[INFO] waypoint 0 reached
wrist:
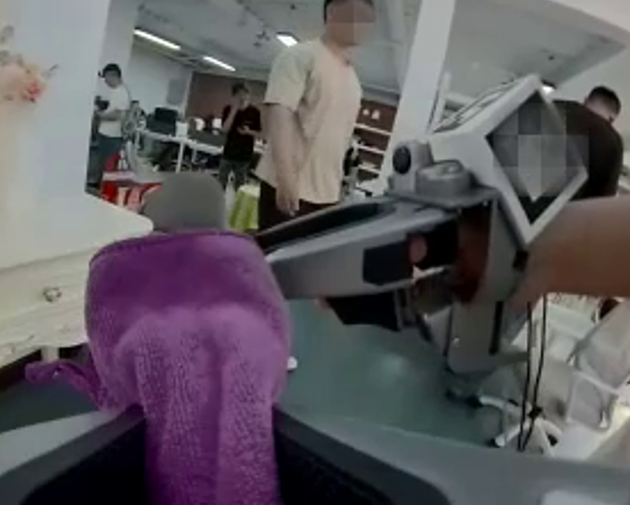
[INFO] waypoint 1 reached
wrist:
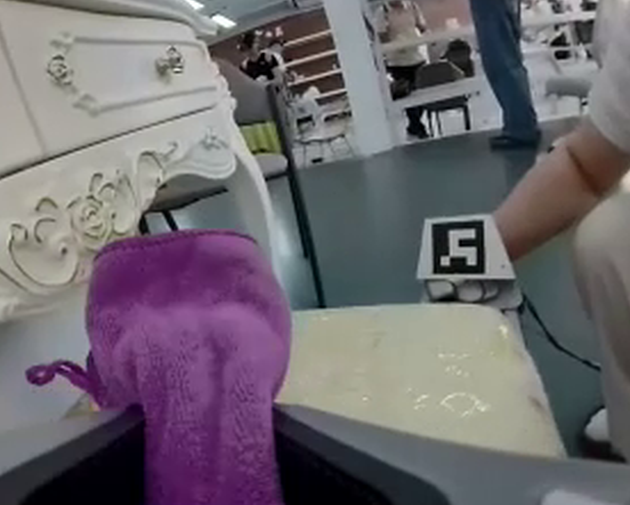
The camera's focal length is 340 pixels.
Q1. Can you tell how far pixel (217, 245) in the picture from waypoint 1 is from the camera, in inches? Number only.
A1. 4.7

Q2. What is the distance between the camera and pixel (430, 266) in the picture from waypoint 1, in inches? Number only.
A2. 14.0

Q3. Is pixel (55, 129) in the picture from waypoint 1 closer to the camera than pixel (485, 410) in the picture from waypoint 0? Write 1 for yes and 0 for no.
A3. 1

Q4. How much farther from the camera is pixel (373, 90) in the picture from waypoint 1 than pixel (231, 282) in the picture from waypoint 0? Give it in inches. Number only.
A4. 89.0

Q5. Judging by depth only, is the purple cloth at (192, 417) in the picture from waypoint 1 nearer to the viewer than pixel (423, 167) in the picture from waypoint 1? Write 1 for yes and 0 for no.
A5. 1

